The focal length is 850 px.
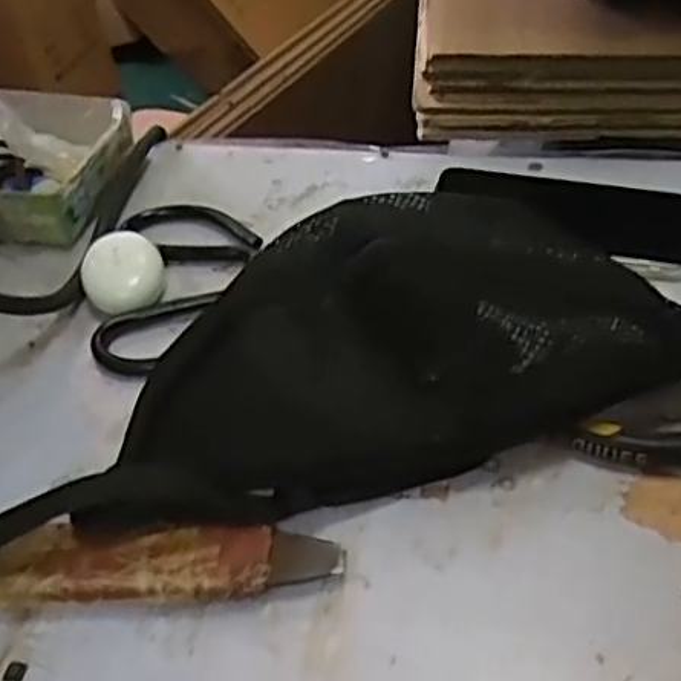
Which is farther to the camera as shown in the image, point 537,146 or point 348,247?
point 537,146

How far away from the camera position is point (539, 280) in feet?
1.32

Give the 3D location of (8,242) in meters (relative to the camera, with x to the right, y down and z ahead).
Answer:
(-0.217, -0.064, 0.566)

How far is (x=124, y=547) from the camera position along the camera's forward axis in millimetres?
378

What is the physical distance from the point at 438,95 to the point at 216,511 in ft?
1.13

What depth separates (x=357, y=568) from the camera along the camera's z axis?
1.249ft

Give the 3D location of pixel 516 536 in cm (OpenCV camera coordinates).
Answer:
(7.9, 8.8, 38.5)

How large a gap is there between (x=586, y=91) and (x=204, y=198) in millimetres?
271

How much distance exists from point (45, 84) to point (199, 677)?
5.724 feet

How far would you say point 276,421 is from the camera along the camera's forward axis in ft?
1.30

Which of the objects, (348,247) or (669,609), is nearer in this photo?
(669,609)

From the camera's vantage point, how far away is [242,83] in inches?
37.02

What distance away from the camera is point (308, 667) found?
0.35 meters

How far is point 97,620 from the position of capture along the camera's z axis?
37.5 cm

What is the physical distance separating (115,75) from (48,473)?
190.5 cm

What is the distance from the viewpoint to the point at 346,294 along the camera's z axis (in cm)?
39.2

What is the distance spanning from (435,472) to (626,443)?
0.294 ft

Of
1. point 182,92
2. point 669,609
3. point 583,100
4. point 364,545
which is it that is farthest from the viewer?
point 182,92

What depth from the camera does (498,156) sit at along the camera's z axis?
58.6cm

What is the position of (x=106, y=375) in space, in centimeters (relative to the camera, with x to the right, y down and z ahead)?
(-12.8, 1.9, 47.4)

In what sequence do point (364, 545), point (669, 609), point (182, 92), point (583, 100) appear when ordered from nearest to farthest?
point (669, 609)
point (364, 545)
point (583, 100)
point (182, 92)

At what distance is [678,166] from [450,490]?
303mm

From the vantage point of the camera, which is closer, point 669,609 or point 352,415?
point 669,609
